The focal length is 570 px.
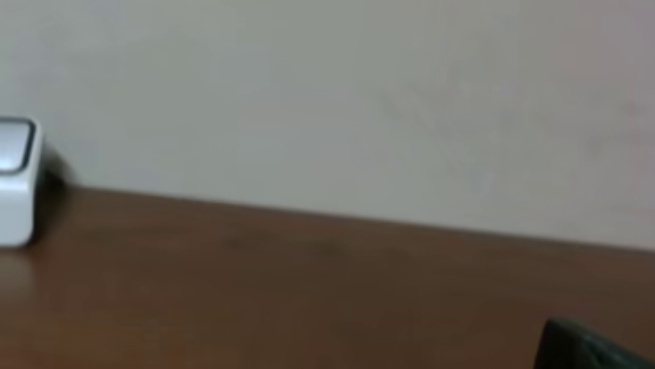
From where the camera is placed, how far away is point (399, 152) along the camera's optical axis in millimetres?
644

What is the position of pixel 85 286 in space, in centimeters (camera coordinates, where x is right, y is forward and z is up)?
(-20.2, 45.5, -8.6)

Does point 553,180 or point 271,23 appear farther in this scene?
point 553,180

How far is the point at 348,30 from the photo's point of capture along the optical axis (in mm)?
582

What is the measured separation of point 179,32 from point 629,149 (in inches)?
19.59

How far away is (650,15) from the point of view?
61.8 cm

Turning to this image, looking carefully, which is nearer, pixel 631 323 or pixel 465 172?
pixel 631 323

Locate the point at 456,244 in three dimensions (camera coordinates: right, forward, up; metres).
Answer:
(0.137, 0.657, -0.065)

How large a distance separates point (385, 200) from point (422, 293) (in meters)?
0.14

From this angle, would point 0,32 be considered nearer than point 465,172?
Yes

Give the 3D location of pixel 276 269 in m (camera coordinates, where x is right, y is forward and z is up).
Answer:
(-0.049, 0.538, -0.079)

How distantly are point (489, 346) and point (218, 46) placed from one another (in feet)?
1.22

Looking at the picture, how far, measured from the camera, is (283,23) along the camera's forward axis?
0.57 metres

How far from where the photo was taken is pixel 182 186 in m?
0.62

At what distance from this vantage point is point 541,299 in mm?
584

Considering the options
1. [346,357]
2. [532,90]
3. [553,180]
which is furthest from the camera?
[553,180]

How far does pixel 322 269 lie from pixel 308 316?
0.08 metres

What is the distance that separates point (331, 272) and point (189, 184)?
0.19m

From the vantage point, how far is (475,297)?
0.56m

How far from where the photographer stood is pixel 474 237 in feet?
2.25

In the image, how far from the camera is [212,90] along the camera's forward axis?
23.09 inches

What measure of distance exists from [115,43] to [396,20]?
0.28 m

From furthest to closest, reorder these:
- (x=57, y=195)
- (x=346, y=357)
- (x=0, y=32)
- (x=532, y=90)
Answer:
(x=532, y=90) > (x=57, y=195) > (x=0, y=32) > (x=346, y=357)
